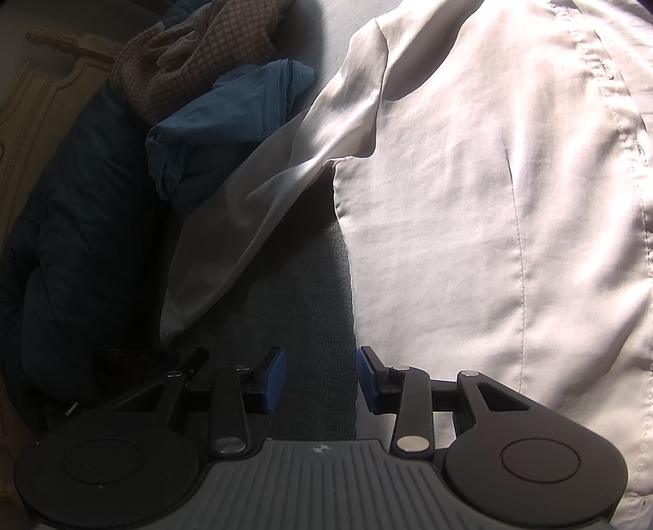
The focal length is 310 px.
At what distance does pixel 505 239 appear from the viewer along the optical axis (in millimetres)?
161

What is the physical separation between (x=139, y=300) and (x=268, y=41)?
51.7cm

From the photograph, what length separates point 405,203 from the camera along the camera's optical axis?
0.211 m

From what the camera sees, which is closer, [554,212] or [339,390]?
[554,212]

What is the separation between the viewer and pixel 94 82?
826 mm

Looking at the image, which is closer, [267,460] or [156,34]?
[267,460]

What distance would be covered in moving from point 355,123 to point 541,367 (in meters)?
0.216

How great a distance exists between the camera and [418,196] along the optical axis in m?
0.206

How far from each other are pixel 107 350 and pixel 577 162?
0.659m

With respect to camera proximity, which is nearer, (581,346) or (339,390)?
(581,346)

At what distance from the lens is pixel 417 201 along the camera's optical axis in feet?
0.674

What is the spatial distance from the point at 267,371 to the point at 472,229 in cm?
14.4

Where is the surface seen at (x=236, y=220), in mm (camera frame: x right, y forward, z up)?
(-94, 322, 47)

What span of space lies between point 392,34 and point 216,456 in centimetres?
29.6

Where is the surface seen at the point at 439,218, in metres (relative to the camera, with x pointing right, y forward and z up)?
(0.072, 0.193, 0.030)

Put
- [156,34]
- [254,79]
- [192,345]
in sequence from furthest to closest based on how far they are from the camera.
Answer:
[156,34], [192,345], [254,79]

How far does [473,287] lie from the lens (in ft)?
0.560

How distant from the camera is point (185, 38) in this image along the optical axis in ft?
1.339

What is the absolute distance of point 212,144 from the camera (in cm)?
33.6

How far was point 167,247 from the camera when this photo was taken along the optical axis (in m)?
0.520

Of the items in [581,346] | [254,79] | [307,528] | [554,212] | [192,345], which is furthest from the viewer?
[192,345]

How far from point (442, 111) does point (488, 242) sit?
102 millimetres

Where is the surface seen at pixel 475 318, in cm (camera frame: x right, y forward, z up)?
(8.7, 16.7, -3.0)
